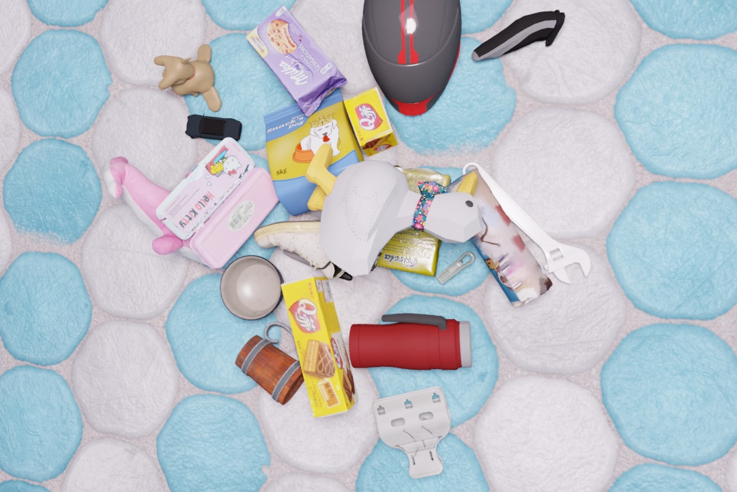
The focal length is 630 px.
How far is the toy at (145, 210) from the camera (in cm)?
111.1
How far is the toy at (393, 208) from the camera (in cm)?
94.0
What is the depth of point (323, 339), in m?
1.047
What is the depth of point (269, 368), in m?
1.077
